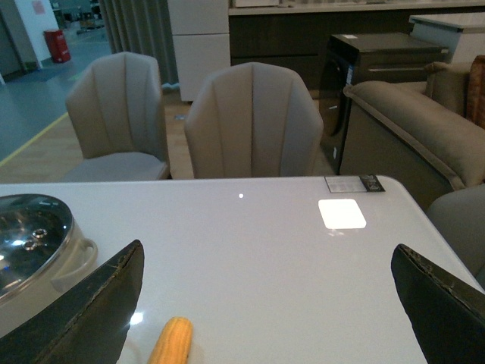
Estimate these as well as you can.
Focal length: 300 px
Query: To get my fingers lined up with the corn, which way and how far do I move sideways?
Result: left 3.9 inches
Query: What's the camera's distance to the corn?
Result: roughly 15.1 inches
